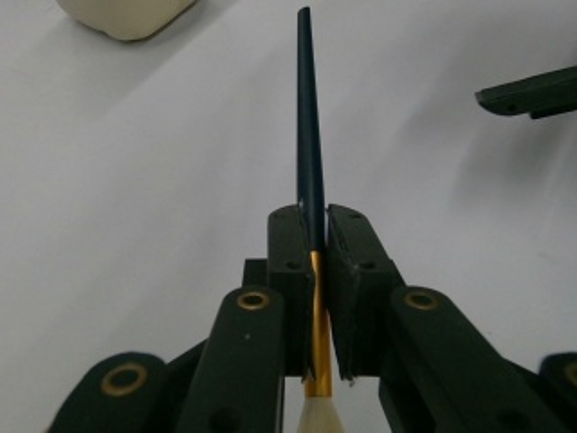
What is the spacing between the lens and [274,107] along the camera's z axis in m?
0.217

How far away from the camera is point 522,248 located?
172mm

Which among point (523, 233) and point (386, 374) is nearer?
point (386, 374)

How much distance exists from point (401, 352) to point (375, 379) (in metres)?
0.087

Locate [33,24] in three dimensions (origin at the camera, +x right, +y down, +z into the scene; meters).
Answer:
(-0.176, -0.133, 0.262)

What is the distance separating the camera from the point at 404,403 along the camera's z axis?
2.65 inches

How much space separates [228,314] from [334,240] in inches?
1.27

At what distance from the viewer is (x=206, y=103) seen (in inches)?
8.66

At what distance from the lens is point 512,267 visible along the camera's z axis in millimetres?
168

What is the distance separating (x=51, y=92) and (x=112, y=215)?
103 millimetres

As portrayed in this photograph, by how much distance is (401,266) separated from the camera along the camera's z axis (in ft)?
0.557

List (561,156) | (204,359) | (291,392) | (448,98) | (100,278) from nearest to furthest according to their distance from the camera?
(204,359), (291,392), (100,278), (561,156), (448,98)

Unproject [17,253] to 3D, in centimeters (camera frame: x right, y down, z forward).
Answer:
(-12.7, 1.7, 17.7)

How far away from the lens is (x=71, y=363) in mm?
153

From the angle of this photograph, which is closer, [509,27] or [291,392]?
[291,392]

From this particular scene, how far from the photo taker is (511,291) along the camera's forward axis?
163mm

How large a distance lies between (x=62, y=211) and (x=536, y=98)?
8.32 inches
